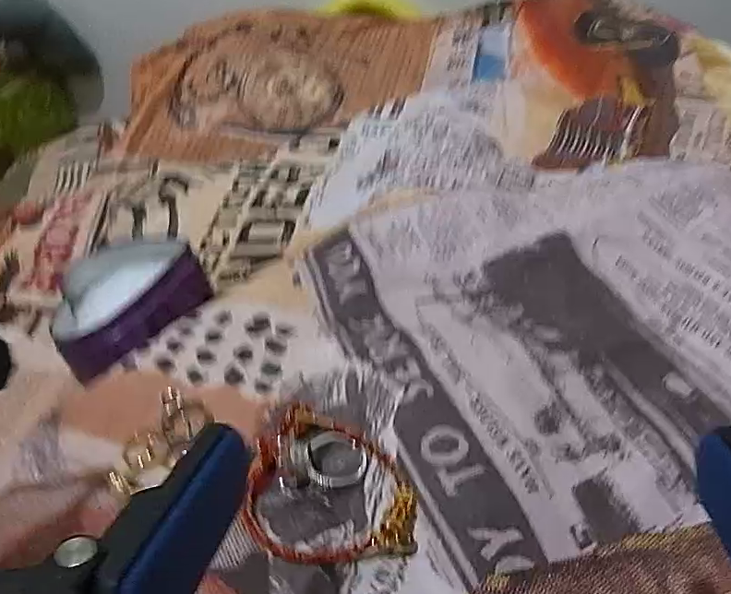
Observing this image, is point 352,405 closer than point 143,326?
Yes

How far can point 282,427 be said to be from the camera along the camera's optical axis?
202 mm

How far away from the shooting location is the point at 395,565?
15.2 cm

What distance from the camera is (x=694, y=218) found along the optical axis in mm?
301

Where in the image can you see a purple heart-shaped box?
(130, 294)

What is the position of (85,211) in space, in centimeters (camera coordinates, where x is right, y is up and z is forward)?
(-24.1, 6.9, 44.1)

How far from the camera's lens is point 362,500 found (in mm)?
179

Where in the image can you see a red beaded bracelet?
(323, 493)

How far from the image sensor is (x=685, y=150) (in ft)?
1.527

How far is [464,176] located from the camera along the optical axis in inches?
13.40

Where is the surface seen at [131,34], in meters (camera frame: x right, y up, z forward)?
(-0.756, 0.787, 1.531)

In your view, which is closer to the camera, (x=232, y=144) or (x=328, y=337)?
(x=328, y=337)

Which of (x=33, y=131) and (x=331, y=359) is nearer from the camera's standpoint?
(x=331, y=359)

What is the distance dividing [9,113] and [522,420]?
1.761m

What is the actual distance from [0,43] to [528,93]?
156.6 centimetres

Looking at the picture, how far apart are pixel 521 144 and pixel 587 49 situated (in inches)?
11.13

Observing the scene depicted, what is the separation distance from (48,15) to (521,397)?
70.03 inches

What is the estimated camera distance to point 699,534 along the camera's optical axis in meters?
0.152

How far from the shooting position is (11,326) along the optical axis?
35.0 cm
